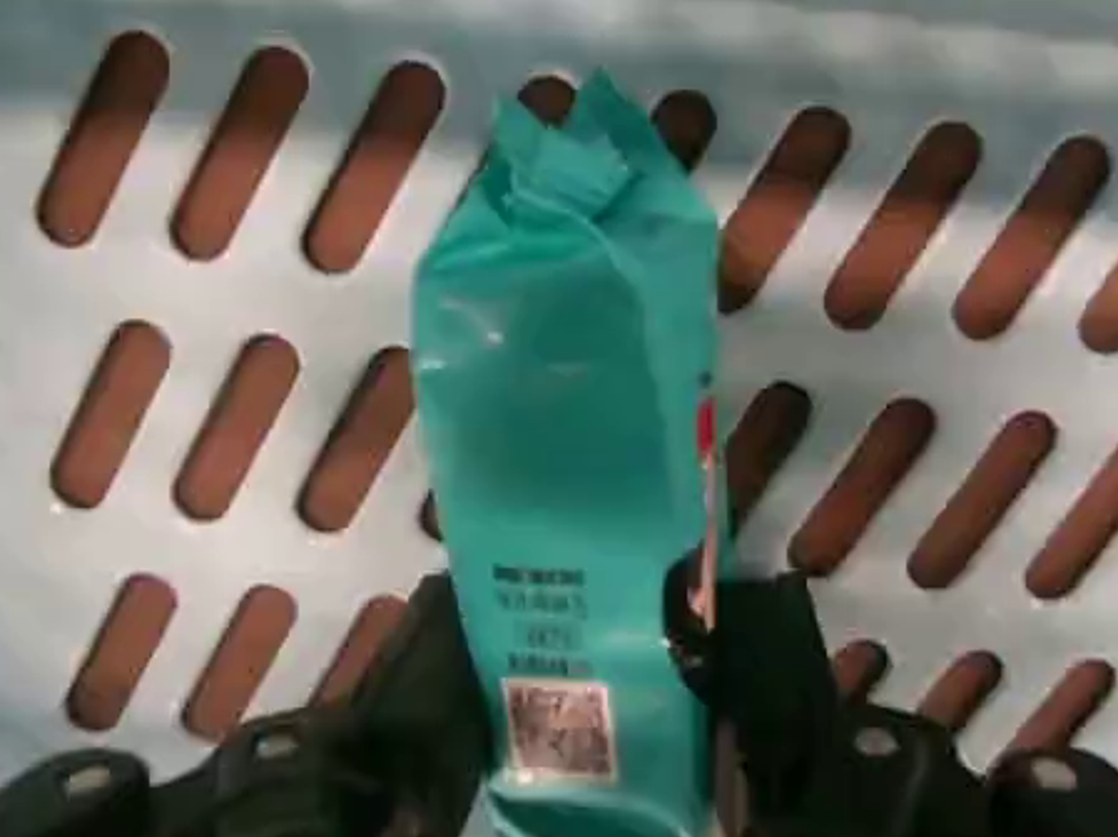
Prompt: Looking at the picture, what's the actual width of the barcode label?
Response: 1.3cm.

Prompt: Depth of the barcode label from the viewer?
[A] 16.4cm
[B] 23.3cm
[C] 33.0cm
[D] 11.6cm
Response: D

